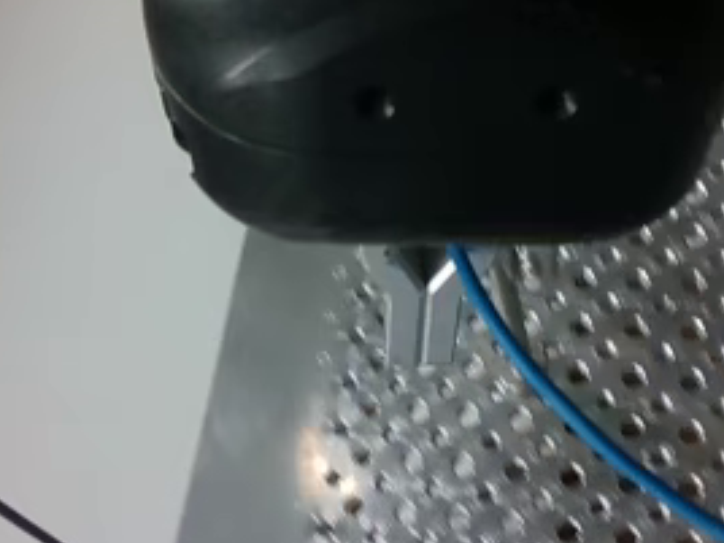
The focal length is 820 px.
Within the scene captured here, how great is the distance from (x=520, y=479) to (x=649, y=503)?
4.6 cm

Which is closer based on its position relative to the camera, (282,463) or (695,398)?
(695,398)

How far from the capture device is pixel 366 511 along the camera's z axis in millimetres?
315

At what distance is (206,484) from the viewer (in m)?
0.336

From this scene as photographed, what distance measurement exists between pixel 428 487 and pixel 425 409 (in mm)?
31

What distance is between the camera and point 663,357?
12.30 inches

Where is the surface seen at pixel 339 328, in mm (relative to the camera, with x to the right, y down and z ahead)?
(-10, 24, 350)

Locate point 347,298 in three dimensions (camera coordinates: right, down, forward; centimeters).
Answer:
(-0.6, 1.2, 35.5)

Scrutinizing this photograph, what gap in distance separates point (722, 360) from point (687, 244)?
0.157ft

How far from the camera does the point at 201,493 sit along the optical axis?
33.5cm

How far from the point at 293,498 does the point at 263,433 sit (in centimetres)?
3.0

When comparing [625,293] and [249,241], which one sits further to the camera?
[249,241]

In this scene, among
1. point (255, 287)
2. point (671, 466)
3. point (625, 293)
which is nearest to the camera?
point (671, 466)

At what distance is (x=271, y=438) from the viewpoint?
0.337 metres

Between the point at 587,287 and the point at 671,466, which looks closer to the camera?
the point at 671,466

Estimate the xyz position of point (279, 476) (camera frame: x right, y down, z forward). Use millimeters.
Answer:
(-33, 83, 330)

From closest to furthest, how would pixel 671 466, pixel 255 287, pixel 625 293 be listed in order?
pixel 671 466 → pixel 625 293 → pixel 255 287

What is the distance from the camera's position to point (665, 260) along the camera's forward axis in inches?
12.78

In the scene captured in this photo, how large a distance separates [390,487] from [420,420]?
29mm

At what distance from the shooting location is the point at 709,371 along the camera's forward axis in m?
0.304

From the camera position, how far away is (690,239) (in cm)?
32.6

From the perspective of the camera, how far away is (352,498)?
1.046 feet

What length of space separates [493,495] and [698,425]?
0.078m
